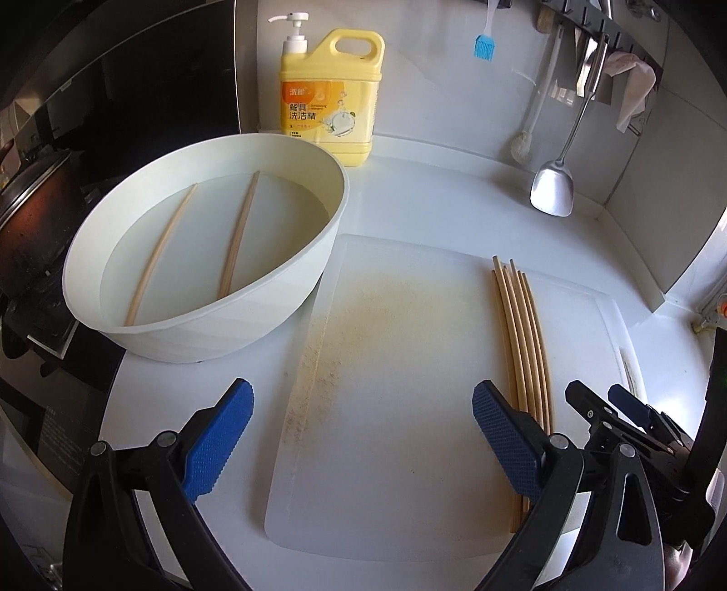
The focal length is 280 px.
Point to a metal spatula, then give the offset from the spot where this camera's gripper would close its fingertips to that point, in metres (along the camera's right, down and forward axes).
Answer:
(552, 191), offset (0.322, -0.226, 0.236)

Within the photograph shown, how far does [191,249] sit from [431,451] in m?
0.271

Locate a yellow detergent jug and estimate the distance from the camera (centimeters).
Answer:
(332, 100), 30.0 centimeters

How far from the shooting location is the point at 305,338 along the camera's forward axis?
21.4 cm

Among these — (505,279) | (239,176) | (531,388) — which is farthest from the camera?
(239,176)

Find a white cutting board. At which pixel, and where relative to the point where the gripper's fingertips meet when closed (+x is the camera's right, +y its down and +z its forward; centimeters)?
(400, 373), offset (2.7, 1.5, 6.5)

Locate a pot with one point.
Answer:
[32, 214]

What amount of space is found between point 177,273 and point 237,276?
6.4 cm

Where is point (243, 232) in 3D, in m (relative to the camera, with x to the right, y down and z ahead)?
(-0.119, -0.070, 0.251)

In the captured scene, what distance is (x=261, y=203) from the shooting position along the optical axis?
0.281 metres

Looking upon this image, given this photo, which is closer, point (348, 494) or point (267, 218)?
point (348, 494)

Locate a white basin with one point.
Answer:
(314, 268)

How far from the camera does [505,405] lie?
0.088 meters

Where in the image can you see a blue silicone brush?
(484, 46)

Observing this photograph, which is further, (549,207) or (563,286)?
(549,207)

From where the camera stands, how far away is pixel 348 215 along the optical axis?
0.315 metres

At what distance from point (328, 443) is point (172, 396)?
0.422 ft

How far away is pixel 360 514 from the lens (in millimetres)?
135

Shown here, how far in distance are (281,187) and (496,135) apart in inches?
14.88

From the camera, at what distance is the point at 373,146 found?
42.4 cm

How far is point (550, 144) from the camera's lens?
36.6cm

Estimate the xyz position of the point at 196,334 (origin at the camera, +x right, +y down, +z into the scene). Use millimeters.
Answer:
(-98, 18, 142)

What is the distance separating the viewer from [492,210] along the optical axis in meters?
0.368
